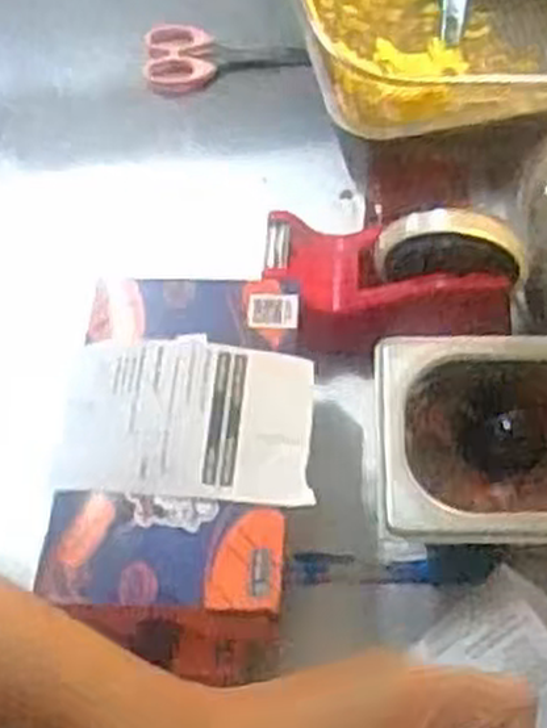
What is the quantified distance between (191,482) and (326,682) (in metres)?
0.163

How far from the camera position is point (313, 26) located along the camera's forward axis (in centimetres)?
63.8

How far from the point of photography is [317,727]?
339 millimetres

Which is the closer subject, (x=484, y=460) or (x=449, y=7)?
(x=484, y=460)

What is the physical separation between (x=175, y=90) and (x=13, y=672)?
1.621 feet

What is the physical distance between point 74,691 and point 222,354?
205 mm

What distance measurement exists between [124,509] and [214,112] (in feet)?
1.172

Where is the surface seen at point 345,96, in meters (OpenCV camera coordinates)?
(0.046, -0.172, 0.664)

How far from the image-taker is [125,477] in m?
0.495

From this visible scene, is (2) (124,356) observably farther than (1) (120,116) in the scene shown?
No

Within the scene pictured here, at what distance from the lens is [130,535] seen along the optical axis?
0.485 m

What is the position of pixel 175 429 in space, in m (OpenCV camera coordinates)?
(-0.046, 0.030, 0.498)

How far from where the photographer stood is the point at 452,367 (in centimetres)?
53.5

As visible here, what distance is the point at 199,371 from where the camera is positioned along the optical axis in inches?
20.13

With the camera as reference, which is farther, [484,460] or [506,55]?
[506,55]

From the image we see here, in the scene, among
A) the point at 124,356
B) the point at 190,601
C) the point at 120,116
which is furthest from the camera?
the point at 120,116

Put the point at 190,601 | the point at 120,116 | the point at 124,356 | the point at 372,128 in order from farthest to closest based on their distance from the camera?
the point at 120,116, the point at 372,128, the point at 124,356, the point at 190,601

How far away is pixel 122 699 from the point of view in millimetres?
348

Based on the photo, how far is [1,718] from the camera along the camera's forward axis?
0.352 m

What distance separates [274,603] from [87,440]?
4.55 inches

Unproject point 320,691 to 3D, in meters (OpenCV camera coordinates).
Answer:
(0.015, 0.106, 0.346)

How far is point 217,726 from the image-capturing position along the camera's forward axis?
34.4 centimetres

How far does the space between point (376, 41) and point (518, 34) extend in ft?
0.320
